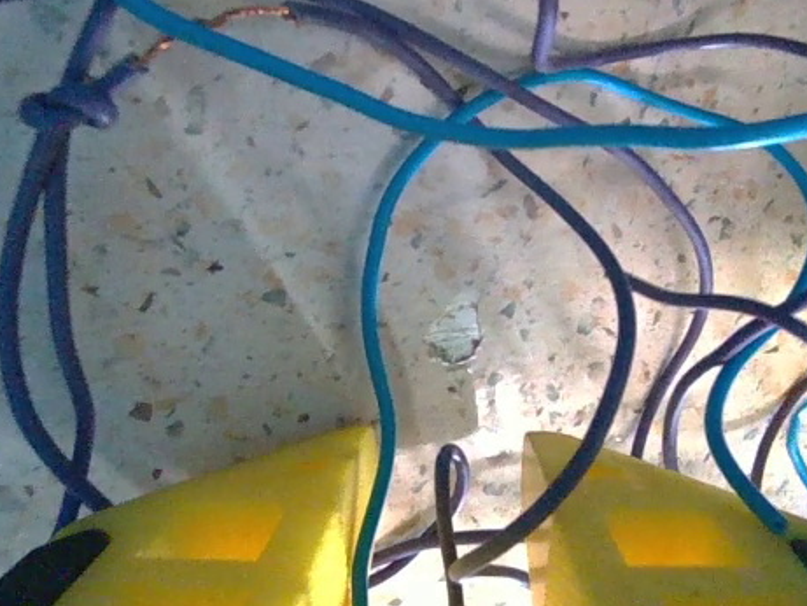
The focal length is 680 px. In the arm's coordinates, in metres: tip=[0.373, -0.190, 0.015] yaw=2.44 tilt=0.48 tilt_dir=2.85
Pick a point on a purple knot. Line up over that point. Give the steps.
Purple knot: pixel (62, 112)
Going straight down, the gripper lands at: (435, 453)
Offset right in the picture ≈ -0.040 m
Offset up in the picture ≈ 0.050 m
Picture right, in the arm's axes = (cos(yaw), sin(yaw)) = (cos(2.44), sin(2.44)) = (-0.764, 0.645)
Picture up, in the arm's axes = (-sin(yaw), cos(yaw)) = (-0.645, -0.764)
Move = offset right × picture right + offset up × picture up = -0.040 × (-0.764, 0.645) + 0.050 × (-0.645, -0.764) = (-0.002, -0.064) m
New position = tip + move = (0.373, -0.190) + (-0.002, -0.064) = (0.371, -0.254) m
Length of the move = √((-0.002)² + (-0.064)²) = 0.064 m
Lined up already (within 0.02 m)? 0.064 ≥ 0.02, so no
